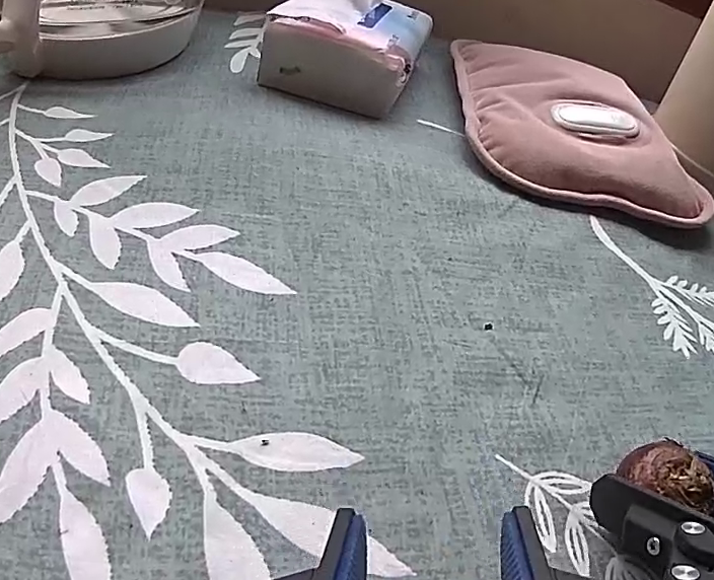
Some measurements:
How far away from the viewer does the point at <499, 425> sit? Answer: 220 mm.
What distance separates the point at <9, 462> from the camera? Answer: 165 mm.
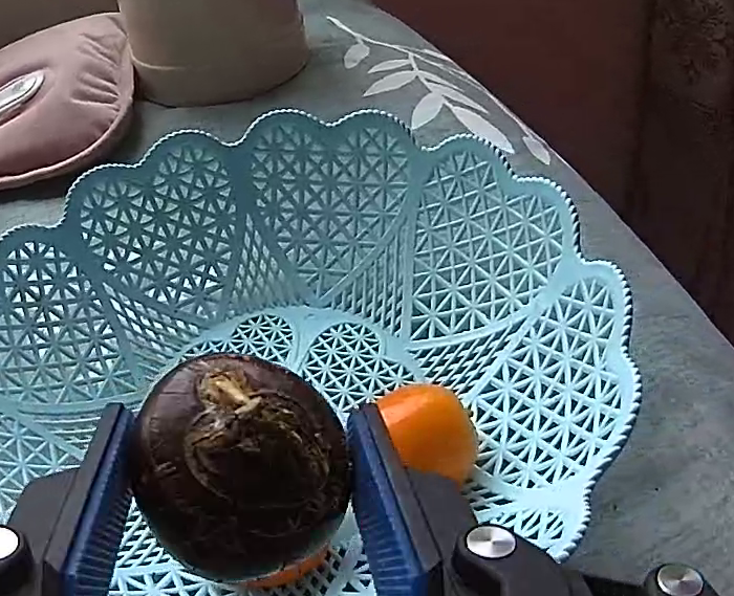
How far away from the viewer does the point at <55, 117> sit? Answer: 333 mm.
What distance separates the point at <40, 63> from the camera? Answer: 375 mm.
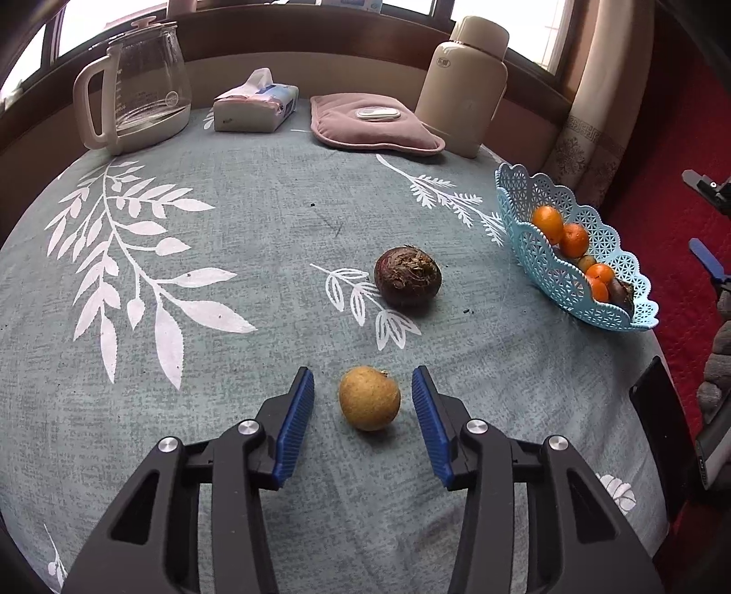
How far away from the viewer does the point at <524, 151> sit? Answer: 723 mm.
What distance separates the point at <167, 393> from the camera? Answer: 107 mm.
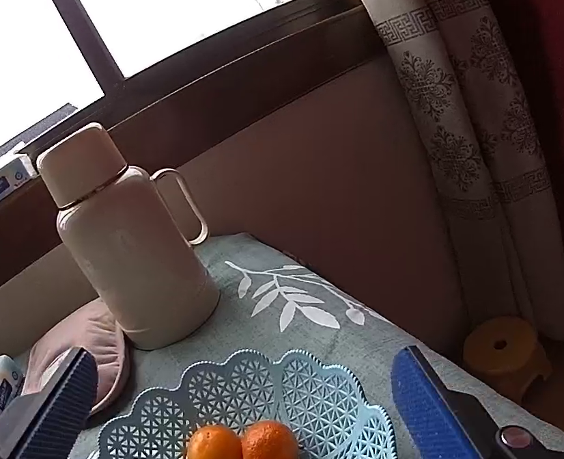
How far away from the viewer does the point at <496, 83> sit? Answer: 725 mm.
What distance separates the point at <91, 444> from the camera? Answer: 323 mm.
